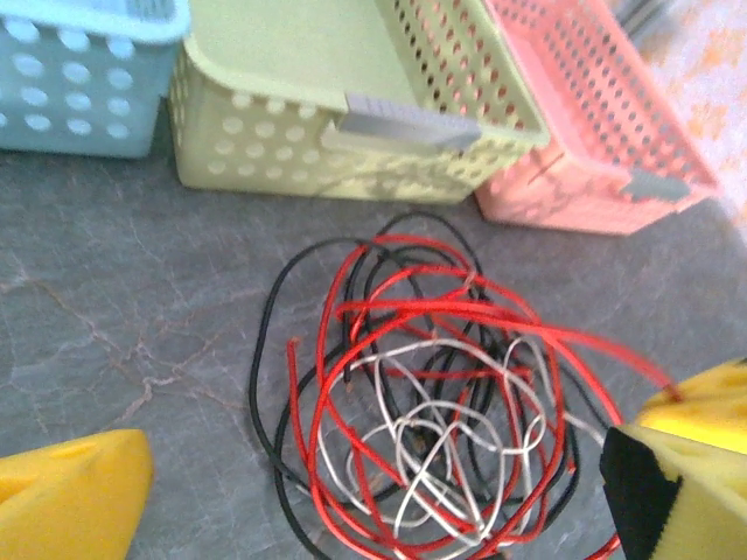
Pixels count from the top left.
<question>Would it be wrong to say the part of the blue basket at (86,64) is in the left half of the picture?</question>
<answer>no</answer>
<question>If I add a logo on one half, which half makes it overlap the part of the blue basket at (86,64), left or right?</question>
<answer>left</answer>
